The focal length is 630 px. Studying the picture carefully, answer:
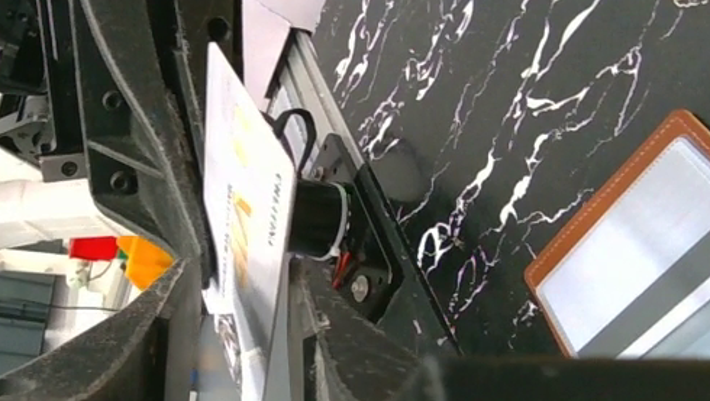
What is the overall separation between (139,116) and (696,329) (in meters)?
0.202

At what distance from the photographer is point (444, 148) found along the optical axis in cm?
41.9

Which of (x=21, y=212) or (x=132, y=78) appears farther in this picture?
(x=21, y=212)

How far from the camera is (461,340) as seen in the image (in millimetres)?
364

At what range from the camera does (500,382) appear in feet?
0.114

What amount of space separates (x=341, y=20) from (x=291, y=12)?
0.114 meters

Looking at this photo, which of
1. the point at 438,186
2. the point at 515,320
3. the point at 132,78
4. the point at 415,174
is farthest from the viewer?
the point at 415,174

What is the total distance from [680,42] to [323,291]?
0.752ft

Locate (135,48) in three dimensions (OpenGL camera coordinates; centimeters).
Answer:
(-6.7, 4.7, -18.5)

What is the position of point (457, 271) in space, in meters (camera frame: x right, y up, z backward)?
(0.058, -0.042, -0.380)

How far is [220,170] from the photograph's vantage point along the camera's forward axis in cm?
15.2

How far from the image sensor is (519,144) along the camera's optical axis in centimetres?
35.5

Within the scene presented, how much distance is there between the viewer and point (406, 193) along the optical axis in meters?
0.450

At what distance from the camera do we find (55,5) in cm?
19.7

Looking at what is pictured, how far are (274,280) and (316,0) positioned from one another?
64.2 centimetres

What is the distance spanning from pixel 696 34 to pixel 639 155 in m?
0.053

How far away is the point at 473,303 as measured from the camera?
36.2 cm

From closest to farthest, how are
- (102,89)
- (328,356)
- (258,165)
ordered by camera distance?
(328,356), (258,165), (102,89)

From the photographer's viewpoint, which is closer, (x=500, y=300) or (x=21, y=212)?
(x=500, y=300)

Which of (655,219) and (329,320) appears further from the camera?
(655,219)

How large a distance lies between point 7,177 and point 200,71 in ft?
0.839

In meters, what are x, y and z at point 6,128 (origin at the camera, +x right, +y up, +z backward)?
(-0.194, 0.040, -0.326)

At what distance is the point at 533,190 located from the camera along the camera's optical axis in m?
0.337
